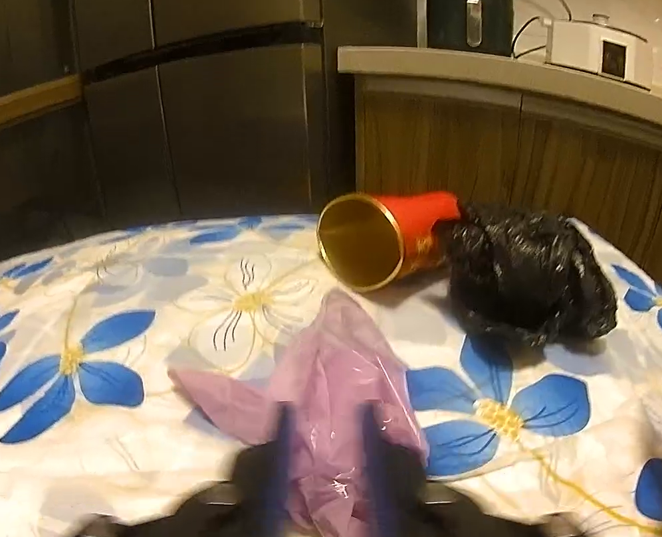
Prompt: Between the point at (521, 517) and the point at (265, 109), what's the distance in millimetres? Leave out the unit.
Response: 729

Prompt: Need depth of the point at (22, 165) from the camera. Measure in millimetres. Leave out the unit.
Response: 875

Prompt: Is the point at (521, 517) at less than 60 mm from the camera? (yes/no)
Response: no

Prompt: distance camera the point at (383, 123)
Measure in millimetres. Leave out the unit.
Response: 764

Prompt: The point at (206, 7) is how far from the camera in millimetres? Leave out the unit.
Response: 644

